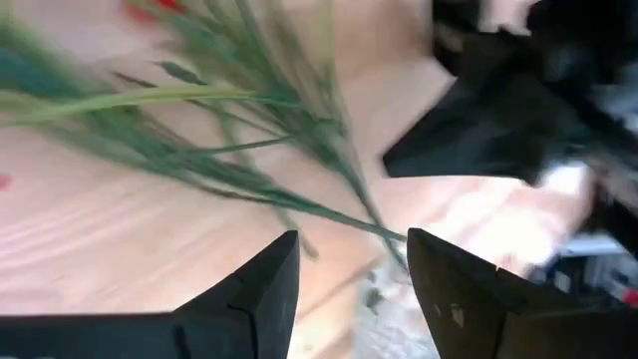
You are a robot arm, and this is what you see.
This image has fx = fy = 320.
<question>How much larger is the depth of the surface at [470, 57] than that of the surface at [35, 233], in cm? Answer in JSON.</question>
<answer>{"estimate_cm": 3.2}</answer>
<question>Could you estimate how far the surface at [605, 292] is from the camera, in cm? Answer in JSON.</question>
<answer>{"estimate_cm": 63.6}</answer>
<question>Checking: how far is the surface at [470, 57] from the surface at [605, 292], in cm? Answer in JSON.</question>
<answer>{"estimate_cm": 73.7}</answer>
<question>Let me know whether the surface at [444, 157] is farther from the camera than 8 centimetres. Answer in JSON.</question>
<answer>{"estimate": true}</answer>
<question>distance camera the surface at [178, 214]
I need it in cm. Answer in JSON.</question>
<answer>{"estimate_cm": 16.3}</answer>
